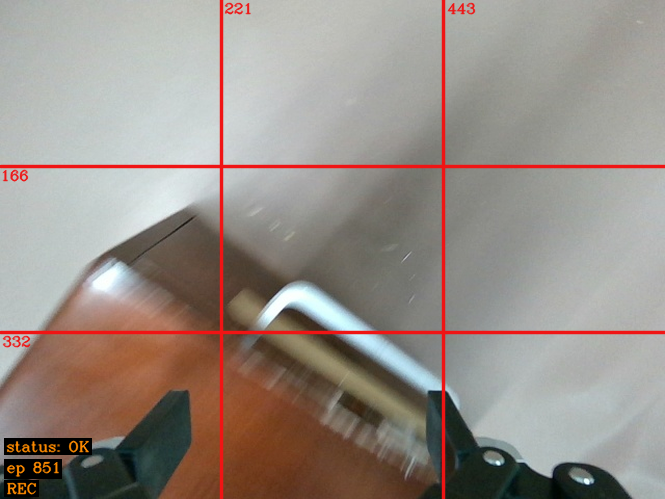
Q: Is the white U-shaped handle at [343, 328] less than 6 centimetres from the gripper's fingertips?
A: No.
